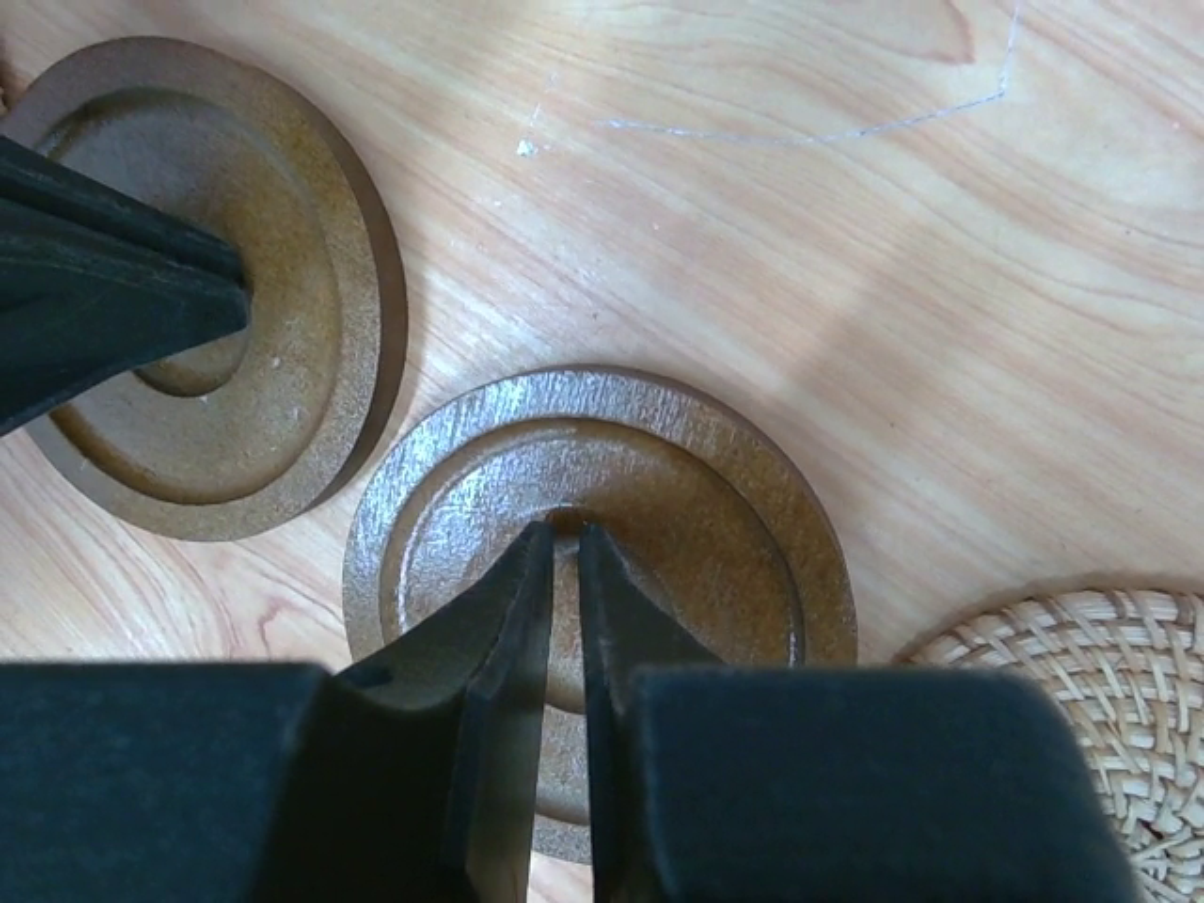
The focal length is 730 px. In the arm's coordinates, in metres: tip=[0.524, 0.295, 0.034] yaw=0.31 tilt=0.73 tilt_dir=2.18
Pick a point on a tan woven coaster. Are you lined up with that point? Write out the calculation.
Tan woven coaster: at (1118, 653)
Spot straight below the gripper: (567, 540)
Offset right in the picture ≈ 0.105 m
Offset up in the picture ≈ -0.015 m
Picture right, in the arm's axes = (cos(yaw), sin(yaw)) = (cos(0.31), sin(0.31)) = (0.952, 0.305)
Picture up, in the arm's axes = (-sin(yaw), cos(yaw)) = (-0.305, 0.952)
Move = offset right · picture right + offset up · picture up = 0.105 · (0.952, 0.305) + (-0.015) · (-0.305, 0.952) = (0.105, 0.018) m
New position = tip + move = (0.524, 0.295) + (0.105, 0.018) = (0.629, 0.313) m
Length of the move = √(0.105² + 0.018²) = 0.107 m
Lined up (within 0.02 m)? 0.107 ≥ 0.02, so no
